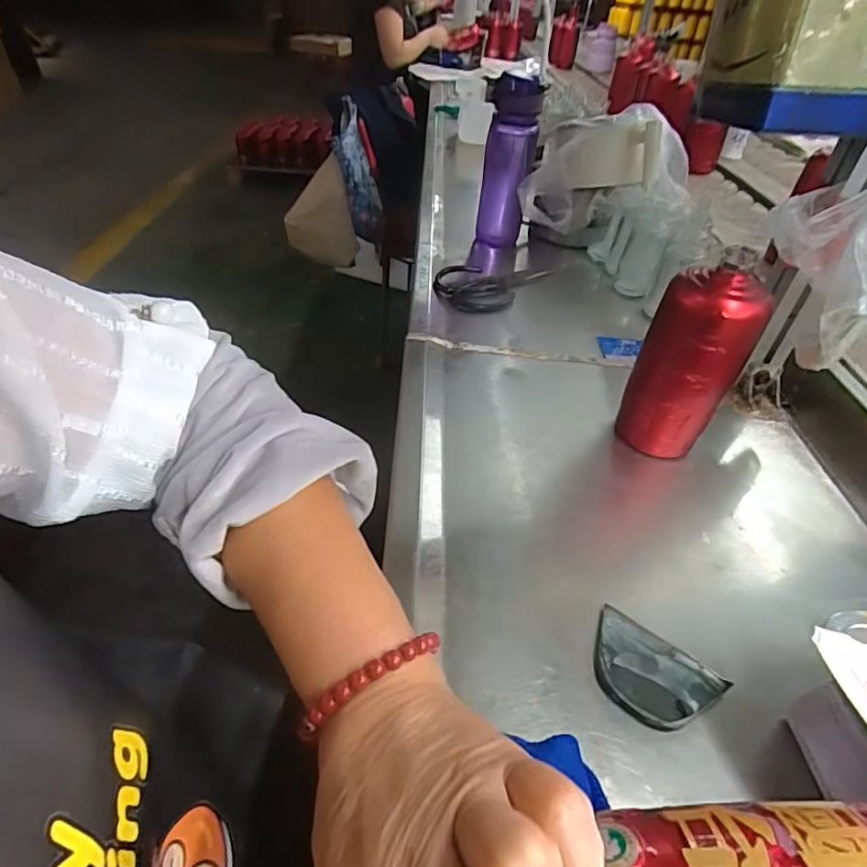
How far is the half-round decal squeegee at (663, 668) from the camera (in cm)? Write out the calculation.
Edge pixels: (598, 618), (721, 699)
Real size ≈ 9.3 cm
Size in pixels = √((721 − 598)² + (699 − 618)²) = 147 px
Focal length ≈ 540 px
Depth = focal length × real size ÷ size in pixels = 540 × 9.3 ÷ 147 = 34.2 cm
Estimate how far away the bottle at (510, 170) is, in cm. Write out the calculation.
Edge pixels: (520, 74), (496, 248)
Real size ≈ 26.0 cm
Size in pixels = √((520 − 496)² + (248 − 74)²) = 176 px
Depth = focal length × real size ÷ size in pixels = 540 × 26.0 ÷ 176 = 79.8 cm
